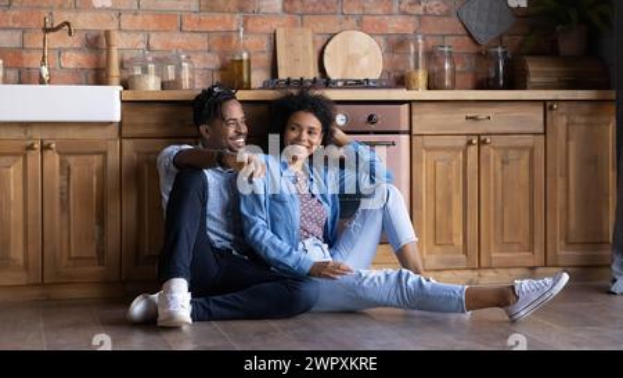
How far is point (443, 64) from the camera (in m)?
4.926
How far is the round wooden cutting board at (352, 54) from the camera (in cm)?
492.6
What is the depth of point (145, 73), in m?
4.594
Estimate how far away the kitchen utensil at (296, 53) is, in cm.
486.3
